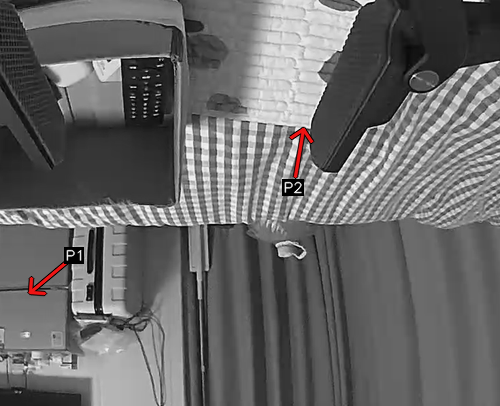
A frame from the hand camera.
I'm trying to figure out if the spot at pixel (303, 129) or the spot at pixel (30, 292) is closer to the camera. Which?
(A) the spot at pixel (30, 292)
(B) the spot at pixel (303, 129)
(B) the spot at pixel (303, 129)

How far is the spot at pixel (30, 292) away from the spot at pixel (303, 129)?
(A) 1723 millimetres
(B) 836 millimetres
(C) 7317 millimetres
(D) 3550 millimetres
(A) 1723 millimetres

